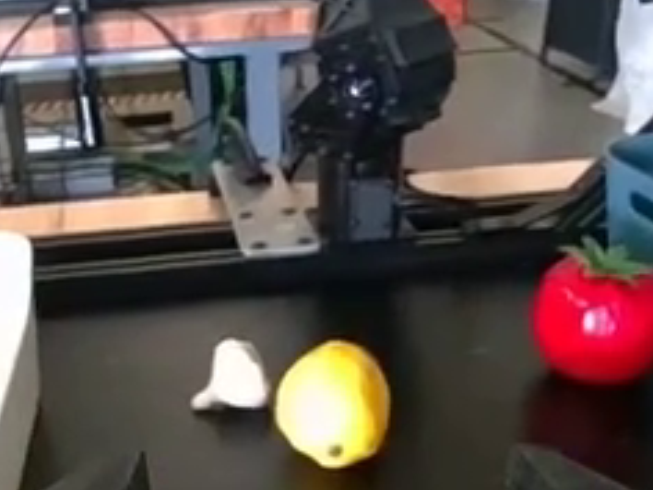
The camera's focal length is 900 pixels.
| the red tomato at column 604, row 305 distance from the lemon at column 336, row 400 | 14.6 cm |
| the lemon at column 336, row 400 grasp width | 5.4 cm |
